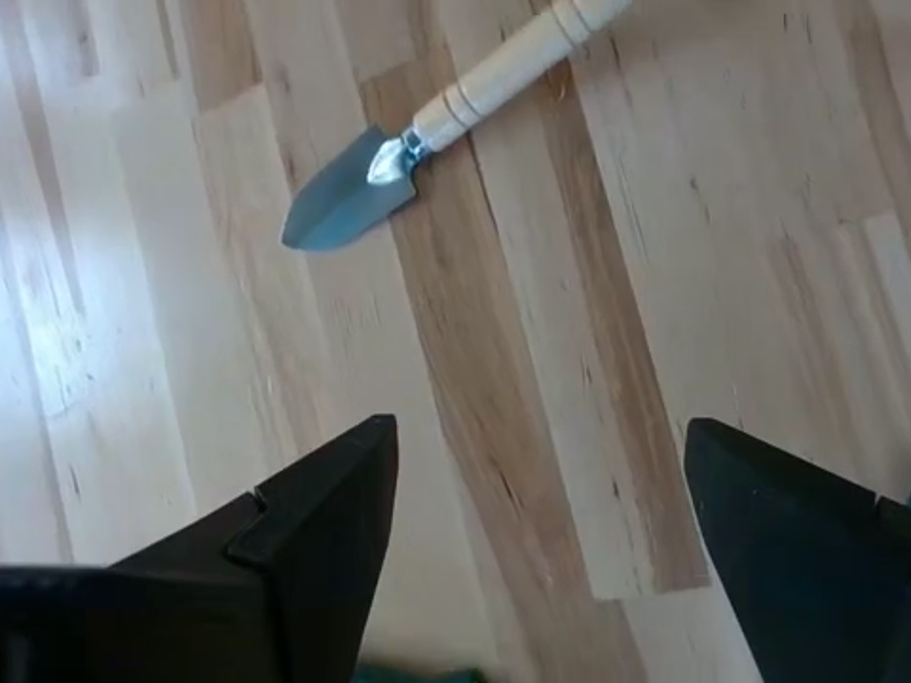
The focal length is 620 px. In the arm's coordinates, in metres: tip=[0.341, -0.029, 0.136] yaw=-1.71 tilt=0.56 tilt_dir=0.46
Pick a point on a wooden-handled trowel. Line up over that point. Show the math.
Wooden-handled trowel: at (359, 188)
Where the gripper would land: (627, 430)
Error right in the picture ≈ -0.106 m
Error up in the picture ≈ 0.102 m
Picture right, in the arm's axes = (cos(yaw), sin(yaw)) = (cos(-1.71), sin(-1.71)) = (-0.139, -0.990)
Picture up, in the arm's axes = (-sin(yaw), cos(yaw)) = (0.990, -0.139)
Move = error right × picture right + error up × picture up = -0.106 × (-0.139, -0.990) + 0.102 × (0.990, -0.139) = (0.116, 0.091) m
Goal = tip + move = (0.341, -0.029) + (0.116, 0.091) = (0.457, 0.062) m
Distance to move = √(0.116² + 0.091²) = 0.147 m
Lined up to begin with (within 0.02 m)? 0.147 ≥ 0.02, so no
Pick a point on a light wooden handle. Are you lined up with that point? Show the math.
Light wooden handle: at (532, 48)
Where the gripper would land: (627, 430)
Error right in the picture ≈ -0.025 m
Error up in the picture ≈ 0.137 m
Picture right, in the arm's axes = (cos(yaw), sin(yaw)) = (cos(-1.71), sin(-1.71)) = (-0.139, -0.990)
Picture up, in the arm's axes = (-sin(yaw), cos(yaw)) = (0.990, -0.139)
Move = error right × picture right + error up × picture up = -0.025 × (-0.139, -0.990) + 0.137 × (0.990, -0.139) = (0.139, 0.006) m
Goal = tip + move = (0.341, -0.029) + (0.139, 0.006) = (0.480, -0.023) m
Distance to move = √(0.139² + 0.006²) = 0.139 m
Lined up (within 0.02 m)? 0.139 ≥ 0.02, so no
